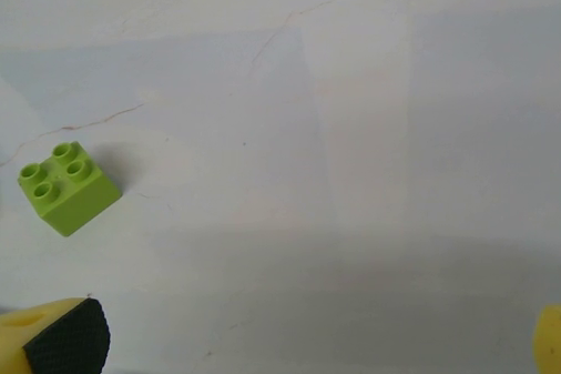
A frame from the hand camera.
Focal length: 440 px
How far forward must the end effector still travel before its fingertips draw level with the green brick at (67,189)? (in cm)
10.0cm in the pointing direction.
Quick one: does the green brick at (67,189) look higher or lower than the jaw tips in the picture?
The green brick at (67,189) is higher in the picture.
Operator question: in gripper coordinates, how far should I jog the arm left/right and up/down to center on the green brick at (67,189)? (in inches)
You'd move 4.5in left and 1.0in down.
